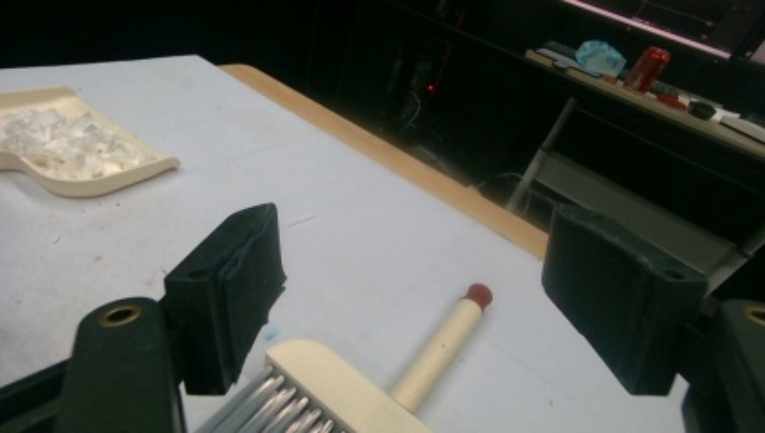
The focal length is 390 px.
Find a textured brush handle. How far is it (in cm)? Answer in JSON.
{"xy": [410, 392], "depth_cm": 24.7}
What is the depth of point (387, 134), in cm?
193.9
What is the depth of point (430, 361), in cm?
26.4
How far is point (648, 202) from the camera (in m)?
1.45
